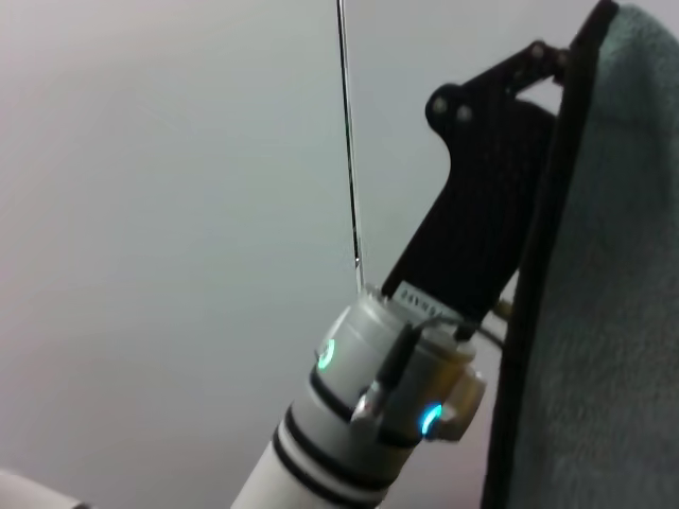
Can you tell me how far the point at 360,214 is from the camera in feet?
2.285

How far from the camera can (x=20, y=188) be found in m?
0.679

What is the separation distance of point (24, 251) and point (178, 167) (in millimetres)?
179

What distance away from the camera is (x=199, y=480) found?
25.85 inches

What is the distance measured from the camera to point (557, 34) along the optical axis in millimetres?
735

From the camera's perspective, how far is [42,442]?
2.141 ft

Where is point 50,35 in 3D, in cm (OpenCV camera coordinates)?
(-31.8, -23.8, 69.7)

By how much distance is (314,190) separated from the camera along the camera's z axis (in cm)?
69.7

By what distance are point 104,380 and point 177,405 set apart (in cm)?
7.9

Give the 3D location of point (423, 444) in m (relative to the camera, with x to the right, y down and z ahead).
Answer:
(0.080, 0.196, 0.672)

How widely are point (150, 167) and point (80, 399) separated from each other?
250 mm

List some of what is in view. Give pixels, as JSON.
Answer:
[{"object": "towel", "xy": [626, 276]}]

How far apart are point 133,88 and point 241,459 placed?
16.11 inches

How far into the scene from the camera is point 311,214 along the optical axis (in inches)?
27.30

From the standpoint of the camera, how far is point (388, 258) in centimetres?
69.2
